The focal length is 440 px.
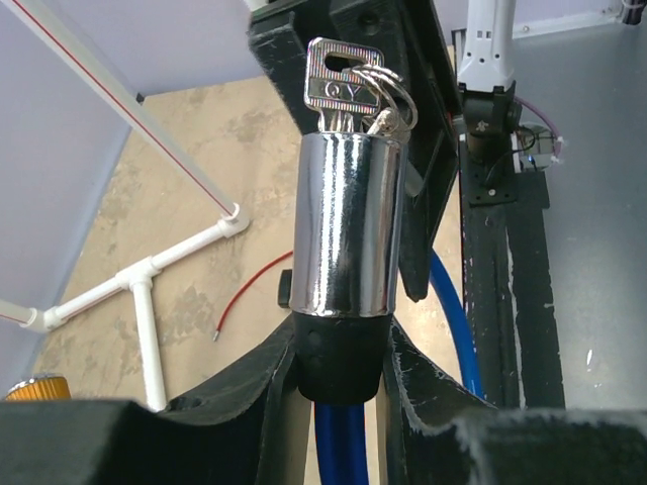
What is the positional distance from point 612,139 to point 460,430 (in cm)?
72.5

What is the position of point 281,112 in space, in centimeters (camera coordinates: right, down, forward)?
(-8.0, -25.6, 87.2)

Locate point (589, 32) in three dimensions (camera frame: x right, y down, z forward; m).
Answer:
(0.464, -0.366, 0.710)

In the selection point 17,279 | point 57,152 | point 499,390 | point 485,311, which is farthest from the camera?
point 57,152

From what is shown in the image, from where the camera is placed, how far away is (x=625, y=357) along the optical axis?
0.468 meters

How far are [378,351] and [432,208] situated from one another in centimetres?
12.1

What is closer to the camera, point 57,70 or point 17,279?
point 17,279

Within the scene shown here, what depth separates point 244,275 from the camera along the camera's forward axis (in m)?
0.714

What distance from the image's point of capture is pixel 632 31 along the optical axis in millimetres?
681

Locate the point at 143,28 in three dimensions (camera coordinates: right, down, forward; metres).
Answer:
(-0.358, -0.427, 0.908)

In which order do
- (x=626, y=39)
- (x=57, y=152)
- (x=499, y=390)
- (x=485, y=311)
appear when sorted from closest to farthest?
(x=499, y=390)
(x=485, y=311)
(x=626, y=39)
(x=57, y=152)

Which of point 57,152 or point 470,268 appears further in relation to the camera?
point 57,152

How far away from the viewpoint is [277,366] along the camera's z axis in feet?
0.307

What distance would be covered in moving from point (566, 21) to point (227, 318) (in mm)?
776

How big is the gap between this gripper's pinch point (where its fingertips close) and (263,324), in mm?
528

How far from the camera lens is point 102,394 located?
700 mm

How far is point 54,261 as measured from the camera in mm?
848

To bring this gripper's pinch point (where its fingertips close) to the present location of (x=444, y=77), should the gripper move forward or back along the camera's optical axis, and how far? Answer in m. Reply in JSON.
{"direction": "forward", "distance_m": 0.043}

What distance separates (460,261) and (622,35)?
0.496 metres

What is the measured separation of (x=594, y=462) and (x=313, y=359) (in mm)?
74

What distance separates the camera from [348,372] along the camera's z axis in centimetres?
8.9

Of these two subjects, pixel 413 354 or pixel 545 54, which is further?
pixel 545 54

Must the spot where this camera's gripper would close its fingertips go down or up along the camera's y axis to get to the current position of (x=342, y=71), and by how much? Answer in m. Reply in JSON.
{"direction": "up", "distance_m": 0.061}

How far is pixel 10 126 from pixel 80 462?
934mm

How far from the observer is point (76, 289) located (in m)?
0.824

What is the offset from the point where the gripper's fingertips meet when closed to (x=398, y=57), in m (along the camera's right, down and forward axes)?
(0.020, -0.094, 0.010)

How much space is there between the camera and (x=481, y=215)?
61.5 centimetres
